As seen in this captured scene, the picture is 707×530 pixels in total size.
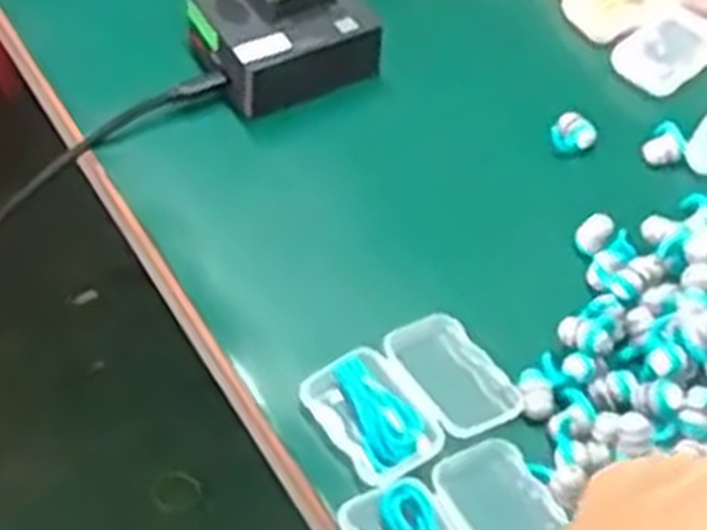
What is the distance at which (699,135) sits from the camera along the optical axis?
60.5cm

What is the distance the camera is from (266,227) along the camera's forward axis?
58.6 cm

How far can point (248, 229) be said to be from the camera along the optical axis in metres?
0.580

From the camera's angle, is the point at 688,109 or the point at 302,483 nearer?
the point at 302,483

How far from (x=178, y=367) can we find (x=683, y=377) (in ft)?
3.202

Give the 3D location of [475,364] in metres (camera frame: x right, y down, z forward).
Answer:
(0.049, 0.040, 0.517)

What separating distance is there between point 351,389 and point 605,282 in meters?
0.121

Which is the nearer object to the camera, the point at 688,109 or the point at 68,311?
the point at 688,109

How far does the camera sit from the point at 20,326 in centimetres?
140.1

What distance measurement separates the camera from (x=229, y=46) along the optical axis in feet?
1.973

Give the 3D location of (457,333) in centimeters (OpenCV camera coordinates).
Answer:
(4.2, 2.8, 52.4)

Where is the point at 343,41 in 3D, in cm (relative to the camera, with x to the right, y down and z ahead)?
(-0.5, -10.9, 60.9)

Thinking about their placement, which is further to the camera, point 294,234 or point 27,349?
point 27,349

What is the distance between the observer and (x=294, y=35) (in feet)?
1.984

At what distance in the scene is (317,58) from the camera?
611mm

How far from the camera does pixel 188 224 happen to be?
0.568 m

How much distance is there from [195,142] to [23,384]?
0.870m

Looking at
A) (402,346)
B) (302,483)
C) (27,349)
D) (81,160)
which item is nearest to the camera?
(302,483)

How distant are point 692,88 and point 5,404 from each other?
0.966 metres

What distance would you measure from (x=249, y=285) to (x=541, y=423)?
0.144 metres

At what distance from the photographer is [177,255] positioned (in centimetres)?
55.3

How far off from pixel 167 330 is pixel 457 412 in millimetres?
939

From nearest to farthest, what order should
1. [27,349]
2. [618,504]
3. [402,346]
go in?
[618,504], [402,346], [27,349]
